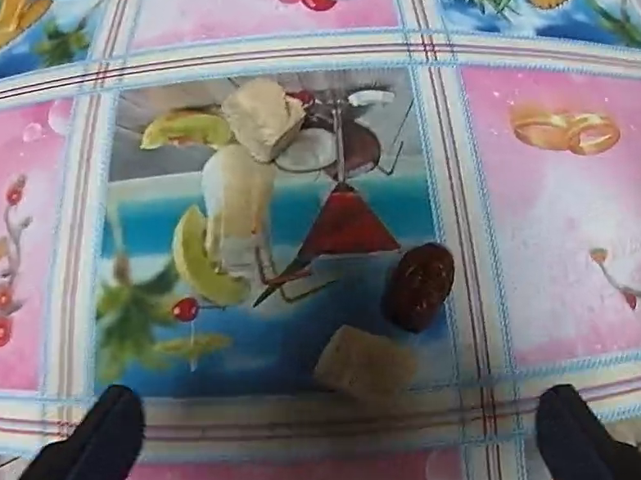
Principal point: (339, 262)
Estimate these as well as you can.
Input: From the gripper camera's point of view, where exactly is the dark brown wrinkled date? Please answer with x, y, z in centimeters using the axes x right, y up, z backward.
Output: (2.6, -1.0, -15.5)
